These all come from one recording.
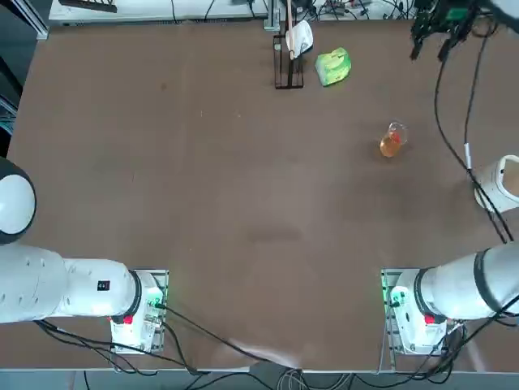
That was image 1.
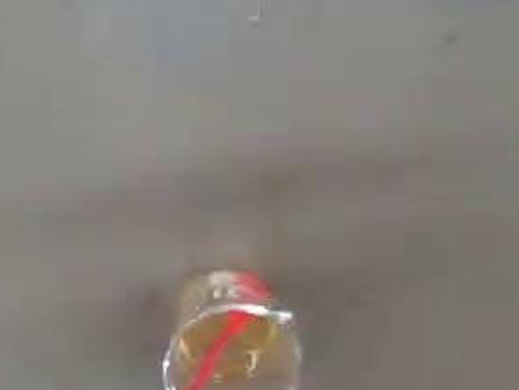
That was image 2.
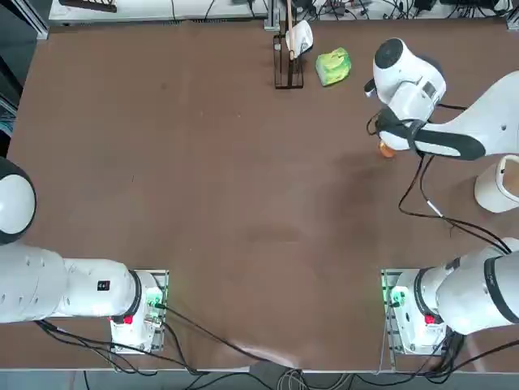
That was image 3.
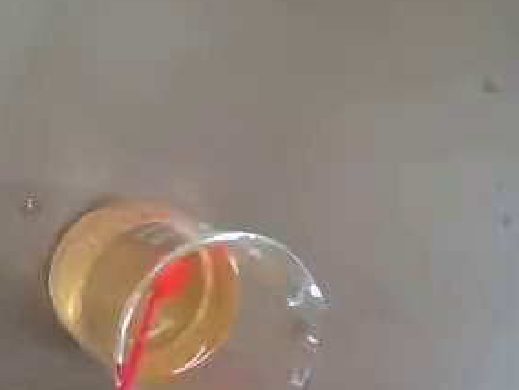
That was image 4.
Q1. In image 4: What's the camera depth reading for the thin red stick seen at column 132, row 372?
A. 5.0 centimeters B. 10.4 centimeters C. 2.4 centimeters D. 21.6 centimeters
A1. D.

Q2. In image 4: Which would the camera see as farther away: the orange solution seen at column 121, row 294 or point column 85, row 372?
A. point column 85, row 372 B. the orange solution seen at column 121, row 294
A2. A.

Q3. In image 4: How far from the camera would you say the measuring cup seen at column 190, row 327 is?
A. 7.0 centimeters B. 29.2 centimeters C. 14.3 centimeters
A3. B.

